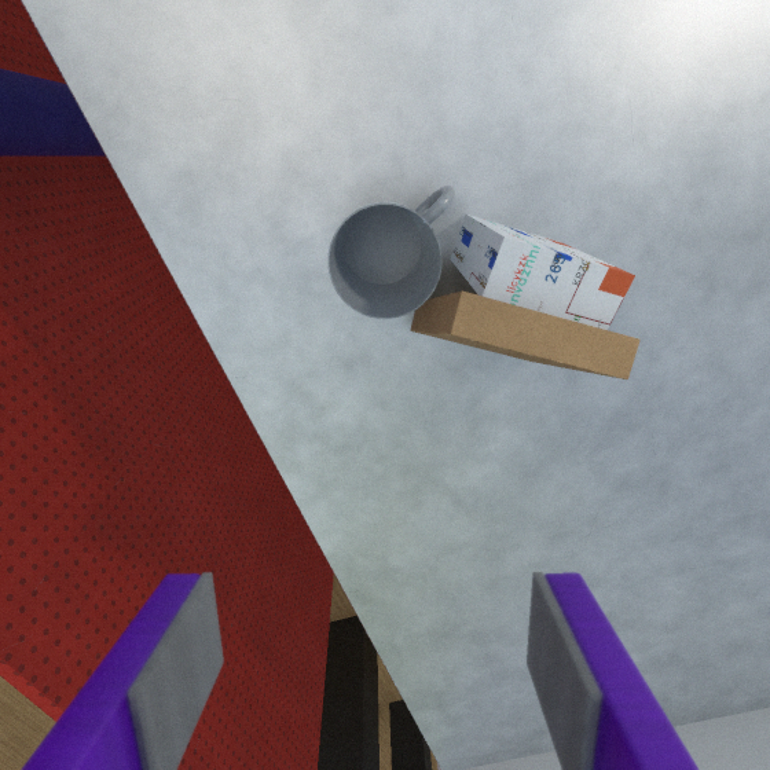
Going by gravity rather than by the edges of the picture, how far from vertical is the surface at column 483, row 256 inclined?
0°
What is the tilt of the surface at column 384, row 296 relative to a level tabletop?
85°
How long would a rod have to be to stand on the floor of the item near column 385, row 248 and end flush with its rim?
8.5 centimetres
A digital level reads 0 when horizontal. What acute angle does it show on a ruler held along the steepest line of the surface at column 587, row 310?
0°
